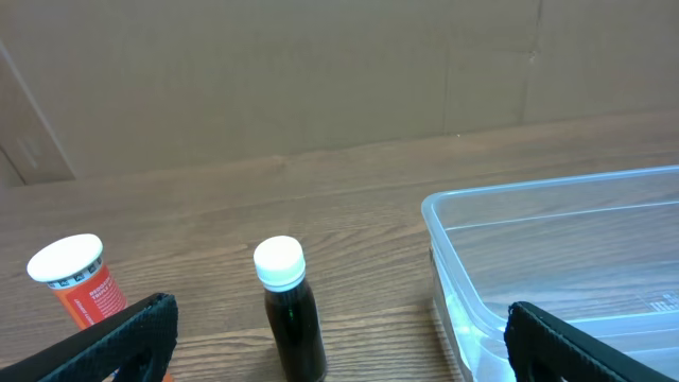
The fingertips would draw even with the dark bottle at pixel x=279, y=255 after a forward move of 9.8 cm.
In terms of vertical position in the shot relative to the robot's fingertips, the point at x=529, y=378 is further down.
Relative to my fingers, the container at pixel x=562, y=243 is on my right.
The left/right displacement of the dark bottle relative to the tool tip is 3.6 cm left.
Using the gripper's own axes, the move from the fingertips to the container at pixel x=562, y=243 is 19.3 cm right, 9.9 cm down and 17.6 cm forward.
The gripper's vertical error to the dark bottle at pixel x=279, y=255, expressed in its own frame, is 5.3 cm down.
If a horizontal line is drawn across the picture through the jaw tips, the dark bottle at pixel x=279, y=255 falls above it.
